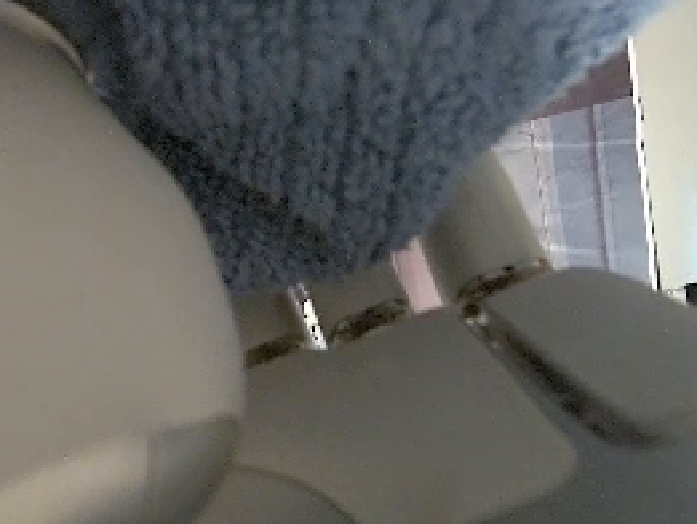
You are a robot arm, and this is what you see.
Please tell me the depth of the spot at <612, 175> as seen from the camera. 0.801 metres
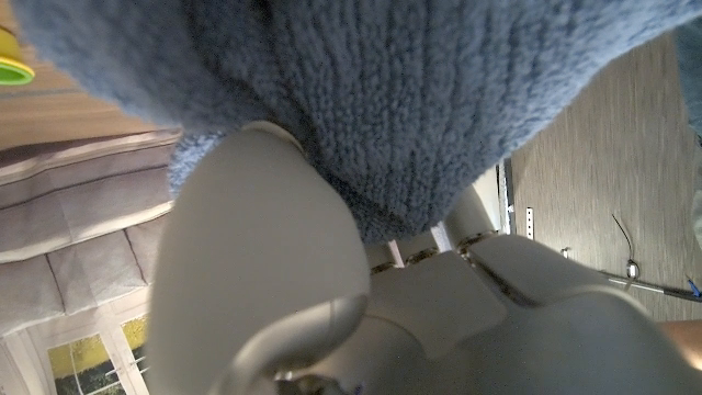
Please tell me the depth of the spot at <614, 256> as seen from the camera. 1.306 metres
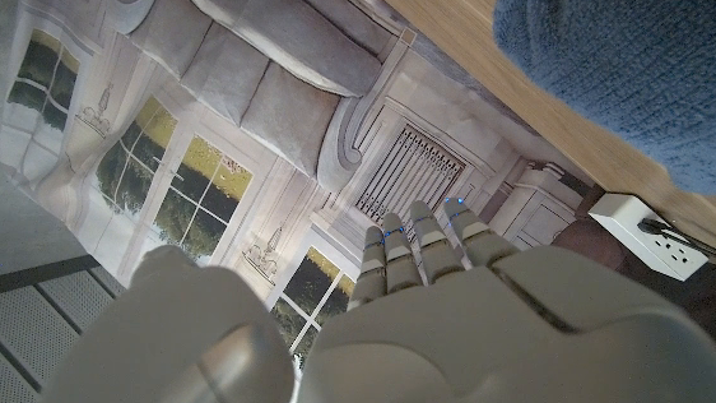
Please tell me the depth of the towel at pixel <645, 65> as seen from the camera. 0.138 metres
